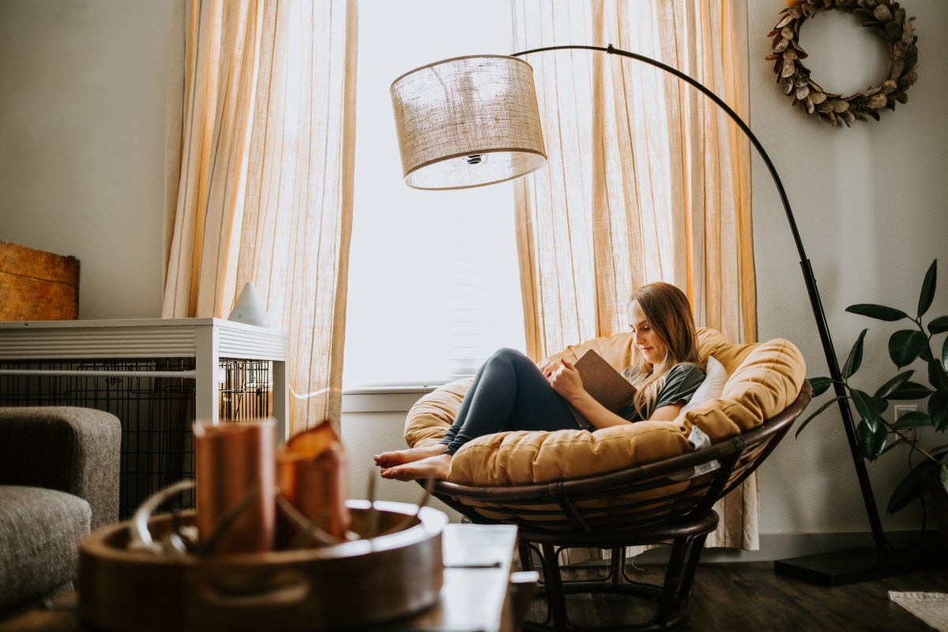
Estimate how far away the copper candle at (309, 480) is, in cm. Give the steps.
Edges: (328, 420), (331, 536)
Actual size ≈ 11.9 cm
Size in the image = √((331 - 328)² + (536 - 420)²) = 116 px
Focal length ≈ 700 px
Distance from the camera = focal length · actual size / size in the image = 700 · 11.9 / 116 = 71.8 cm
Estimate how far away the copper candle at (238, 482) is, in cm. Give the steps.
Edges: (234, 421), (236, 553)
Actual size ≈ 12.4 cm
Size in the image = √((236 - 234)² + (553 - 421)²) = 132 px
Distance from the camera = focal length · actual size / size in the image = 700 · 12.4 / 132 = 65.8 cm
